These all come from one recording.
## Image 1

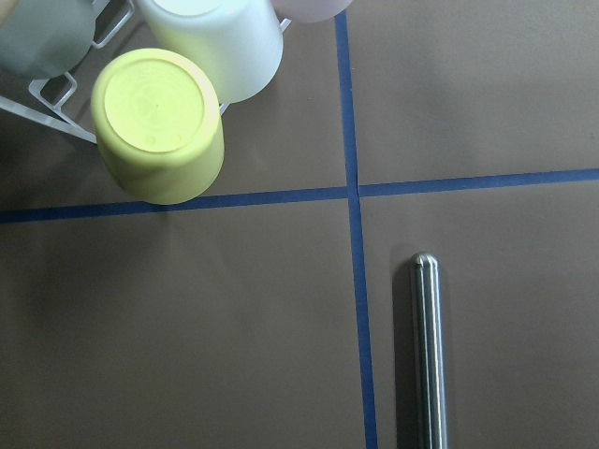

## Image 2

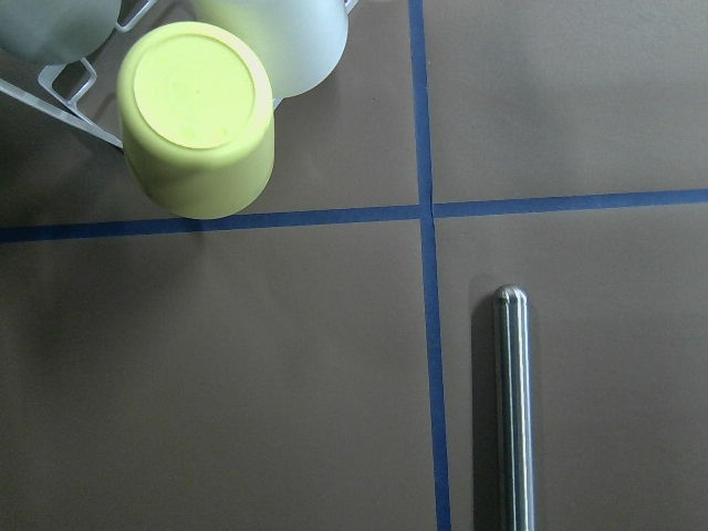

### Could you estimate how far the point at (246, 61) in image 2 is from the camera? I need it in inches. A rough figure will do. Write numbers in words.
eight inches

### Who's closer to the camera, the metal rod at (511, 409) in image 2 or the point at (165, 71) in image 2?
the point at (165, 71) in image 2

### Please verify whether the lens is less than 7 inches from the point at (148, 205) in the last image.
nope

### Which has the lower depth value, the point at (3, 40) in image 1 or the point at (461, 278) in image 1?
the point at (3, 40) in image 1

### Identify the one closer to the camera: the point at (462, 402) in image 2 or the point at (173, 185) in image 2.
the point at (173, 185) in image 2

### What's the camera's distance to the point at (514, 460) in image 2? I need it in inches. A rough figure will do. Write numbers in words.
fourteen inches

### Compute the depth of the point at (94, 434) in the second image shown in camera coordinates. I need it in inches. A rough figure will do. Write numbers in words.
fourteen inches

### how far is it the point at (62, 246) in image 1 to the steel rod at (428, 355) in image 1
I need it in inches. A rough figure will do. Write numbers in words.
twelve inches

